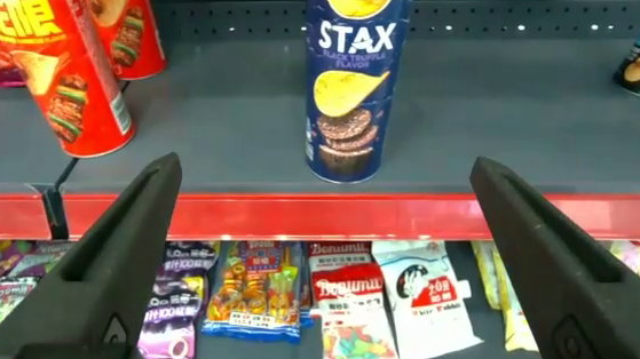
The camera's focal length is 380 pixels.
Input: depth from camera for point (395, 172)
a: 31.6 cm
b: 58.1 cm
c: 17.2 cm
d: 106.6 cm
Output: a
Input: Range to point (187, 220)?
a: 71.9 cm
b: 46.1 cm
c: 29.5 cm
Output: c
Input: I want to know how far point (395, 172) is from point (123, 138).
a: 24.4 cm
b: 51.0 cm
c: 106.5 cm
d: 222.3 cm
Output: a
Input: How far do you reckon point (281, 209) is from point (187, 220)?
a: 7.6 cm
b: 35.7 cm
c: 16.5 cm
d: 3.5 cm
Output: a
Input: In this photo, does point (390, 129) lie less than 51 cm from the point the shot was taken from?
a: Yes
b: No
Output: a
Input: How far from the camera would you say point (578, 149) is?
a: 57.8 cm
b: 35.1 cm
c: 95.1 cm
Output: b
